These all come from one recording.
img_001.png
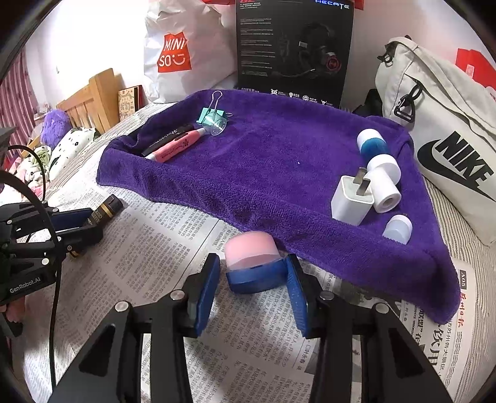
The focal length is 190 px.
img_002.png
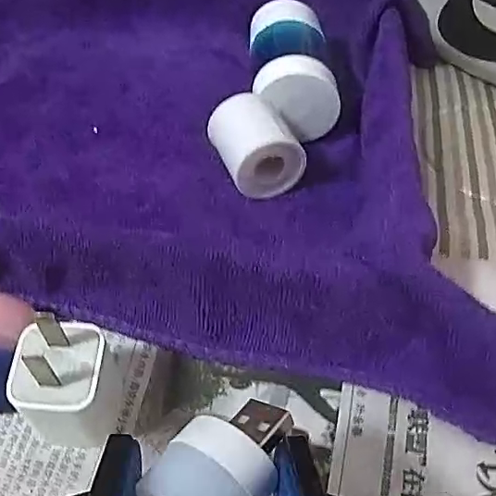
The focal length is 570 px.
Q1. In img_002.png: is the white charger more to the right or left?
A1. Left.

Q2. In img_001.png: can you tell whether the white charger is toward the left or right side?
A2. Right.

